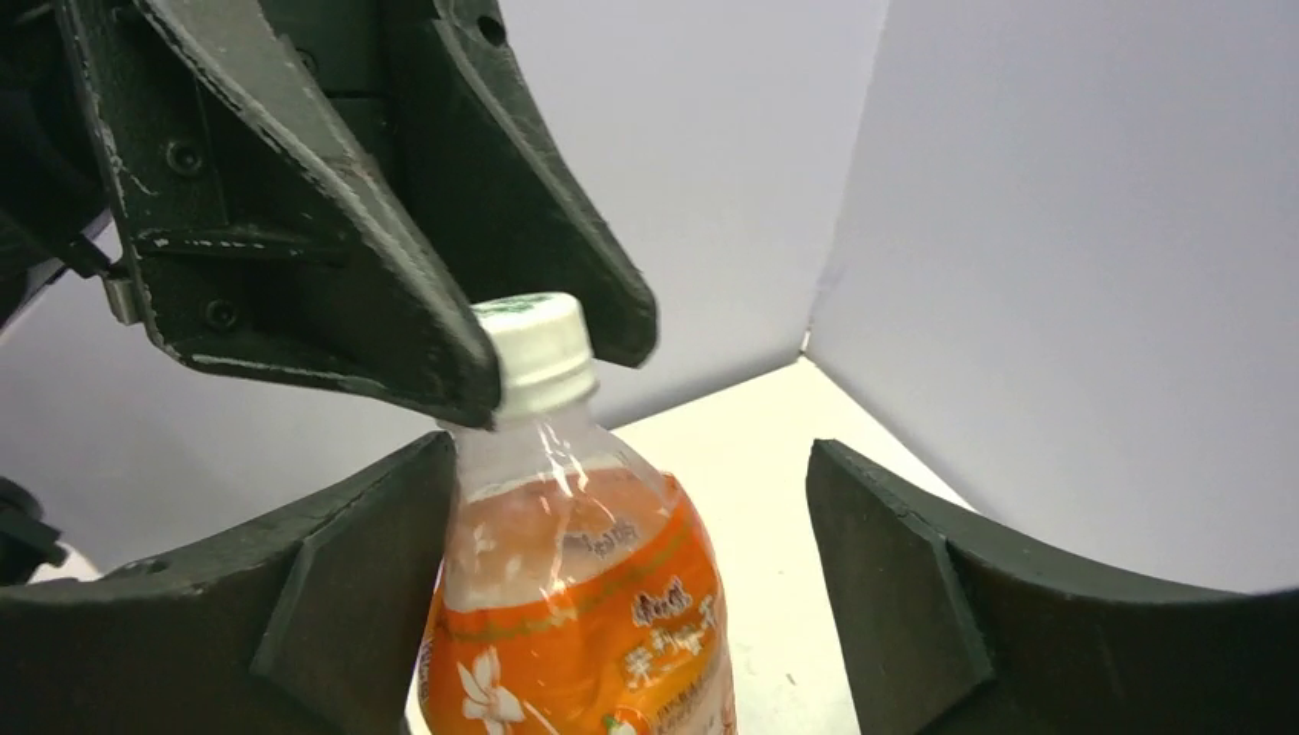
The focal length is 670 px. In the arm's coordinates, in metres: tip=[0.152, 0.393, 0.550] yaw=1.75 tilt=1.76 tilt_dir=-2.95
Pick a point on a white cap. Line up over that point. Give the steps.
White cap: pixel (533, 325)
Going straight down, the gripper lands at: (631, 448)
Error right in the picture ≈ -0.017 m
Error up in the picture ≈ -0.017 m, ignoring height (the point only appears above the landing spot because of the viewpoint)
Picture right, in the arm's axes = (cos(yaw), sin(yaw)) = (cos(1.75), sin(1.75)) = (-0.178, 0.984)
Picture up, in the arm's axes = (-sin(yaw), cos(yaw)) = (-0.984, -0.178)
Move = error right * picture right + error up * picture up = -0.017 * (-0.178, 0.984) + (-0.017) * (-0.984, -0.178) = (0.020, -0.014) m
Goal = tip + move = (0.152, 0.393) + (0.020, -0.014) = (0.172, 0.379) m
Length of the move = sqrt(0.020^2 + (-0.014)^2) = 0.024 m
Lined up before the move (within 0.02 m)? 0.024 >= 0.02, so no
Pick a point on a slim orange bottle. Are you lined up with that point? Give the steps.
Slim orange bottle: pixel (575, 634)
Going straight down, the gripper lands at: (631, 448)
Error right in the picture ≈ -0.008 m
Error up in the picture ≈ -0.051 m
Picture right, in the arm's axes = (cos(yaw), sin(yaw)) = (cos(1.75), sin(1.75)) = (-0.178, 0.984)
Picture up, in the arm's axes = (-sin(yaw), cos(yaw)) = (-0.984, -0.178)
Move = error right * picture right + error up * picture up = -0.008 * (-0.178, 0.984) + (-0.051) * (-0.984, -0.178) = (0.052, 0.001) m
Goal = tip + move = (0.152, 0.393) + (0.052, 0.001) = (0.204, 0.394) m
Length of the move = sqrt(0.052^2 + 0.001^2) = 0.052 m
Lined up (within 0.02 m)? 0.052 >= 0.02, so no
